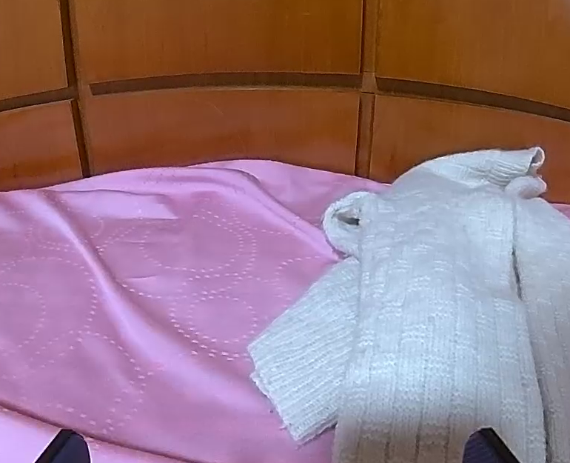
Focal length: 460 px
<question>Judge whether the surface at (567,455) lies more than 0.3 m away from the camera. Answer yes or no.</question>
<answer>No.</answer>
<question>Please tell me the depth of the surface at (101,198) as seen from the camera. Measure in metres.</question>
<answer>0.55 m.</answer>
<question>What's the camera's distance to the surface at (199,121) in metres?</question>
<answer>0.61 m.</answer>
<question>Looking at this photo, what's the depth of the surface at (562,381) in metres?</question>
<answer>0.25 m.</answer>
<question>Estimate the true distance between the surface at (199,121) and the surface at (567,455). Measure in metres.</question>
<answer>0.57 m.</answer>
